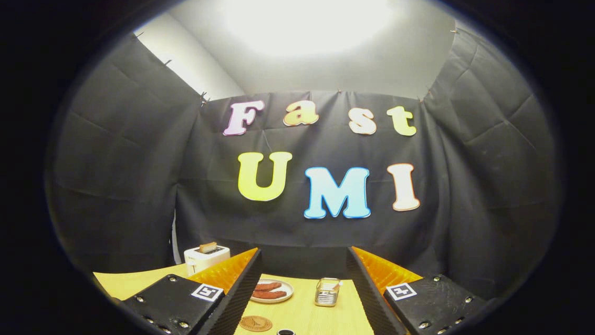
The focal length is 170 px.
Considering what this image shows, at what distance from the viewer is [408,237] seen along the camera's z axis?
0.657 metres

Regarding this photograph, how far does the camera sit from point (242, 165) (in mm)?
1012

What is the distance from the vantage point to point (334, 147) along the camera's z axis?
94.4cm

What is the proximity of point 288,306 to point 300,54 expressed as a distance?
129.66 inches

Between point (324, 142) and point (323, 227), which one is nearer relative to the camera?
point (323, 227)

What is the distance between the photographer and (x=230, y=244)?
825mm

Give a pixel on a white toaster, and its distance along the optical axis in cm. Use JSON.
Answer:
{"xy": [205, 257], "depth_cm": 47.0}

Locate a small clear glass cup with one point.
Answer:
[327, 292]

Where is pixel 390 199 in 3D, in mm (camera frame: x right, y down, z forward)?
(466, 173, 761)

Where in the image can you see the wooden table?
(327, 328)

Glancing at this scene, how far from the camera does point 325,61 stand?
2300 millimetres

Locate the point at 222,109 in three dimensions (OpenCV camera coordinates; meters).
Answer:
(-0.646, -0.582, 1.311)

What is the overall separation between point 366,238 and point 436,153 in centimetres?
68.8

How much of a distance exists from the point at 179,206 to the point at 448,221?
1.667 meters

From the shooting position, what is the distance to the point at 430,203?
0.693m

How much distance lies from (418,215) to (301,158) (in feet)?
2.399

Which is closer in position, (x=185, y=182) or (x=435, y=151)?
(x=435, y=151)

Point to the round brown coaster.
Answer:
[254,324]

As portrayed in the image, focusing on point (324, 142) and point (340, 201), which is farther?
point (324, 142)

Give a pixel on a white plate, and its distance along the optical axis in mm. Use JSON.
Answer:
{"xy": [286, 296], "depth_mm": 428}

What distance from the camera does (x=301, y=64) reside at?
8.111 feet

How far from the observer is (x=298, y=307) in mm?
372
